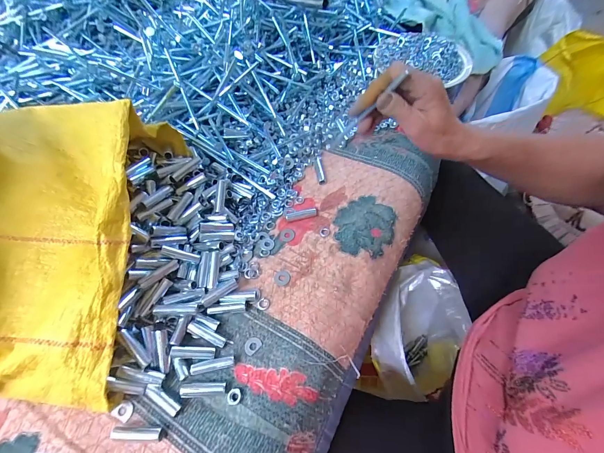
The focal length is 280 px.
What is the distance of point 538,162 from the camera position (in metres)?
0.324

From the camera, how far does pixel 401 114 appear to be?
29.8 centimetres

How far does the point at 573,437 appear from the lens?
179mm

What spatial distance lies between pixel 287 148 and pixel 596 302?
37.8 centimetres

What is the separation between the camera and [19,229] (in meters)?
0.284

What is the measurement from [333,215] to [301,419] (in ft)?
0.784

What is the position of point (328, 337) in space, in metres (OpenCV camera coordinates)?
(0.030, 0.123, 0.311)

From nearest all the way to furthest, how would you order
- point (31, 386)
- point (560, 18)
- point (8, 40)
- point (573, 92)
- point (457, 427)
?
point (31, 386) < point (457, 427) < point (8, 40) < point (573, 92) < point (560, 18)

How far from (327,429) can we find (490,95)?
2.865ft

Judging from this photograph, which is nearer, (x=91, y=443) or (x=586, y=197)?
(x=91, y=443)

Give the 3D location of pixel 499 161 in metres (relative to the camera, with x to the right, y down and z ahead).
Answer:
(0.230, -0.076, 0.326)

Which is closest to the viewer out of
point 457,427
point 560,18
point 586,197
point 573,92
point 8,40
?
point 457,427

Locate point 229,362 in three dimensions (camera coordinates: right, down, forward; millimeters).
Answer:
(-73, 138, 285)

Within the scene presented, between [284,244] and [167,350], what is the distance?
0.579ft

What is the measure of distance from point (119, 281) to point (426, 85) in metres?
0.351

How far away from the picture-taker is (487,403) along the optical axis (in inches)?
11.18

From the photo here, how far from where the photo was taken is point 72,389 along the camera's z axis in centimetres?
23.8

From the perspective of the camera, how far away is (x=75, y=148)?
328mm

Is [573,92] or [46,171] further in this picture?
[573,92]

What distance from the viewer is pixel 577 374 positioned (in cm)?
19.6

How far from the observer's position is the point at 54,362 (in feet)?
0.780

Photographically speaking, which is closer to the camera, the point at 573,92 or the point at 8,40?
the point at 8,40

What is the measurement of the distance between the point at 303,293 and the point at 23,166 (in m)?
0.336
